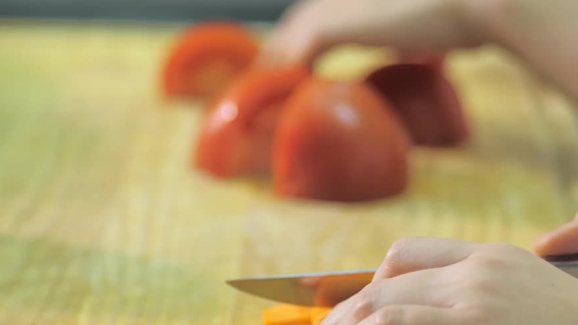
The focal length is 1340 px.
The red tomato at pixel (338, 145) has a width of 2.4 in.
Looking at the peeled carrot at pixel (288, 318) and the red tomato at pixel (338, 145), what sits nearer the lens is the peeled carrot.
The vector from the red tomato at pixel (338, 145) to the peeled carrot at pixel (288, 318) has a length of 6.4 in.
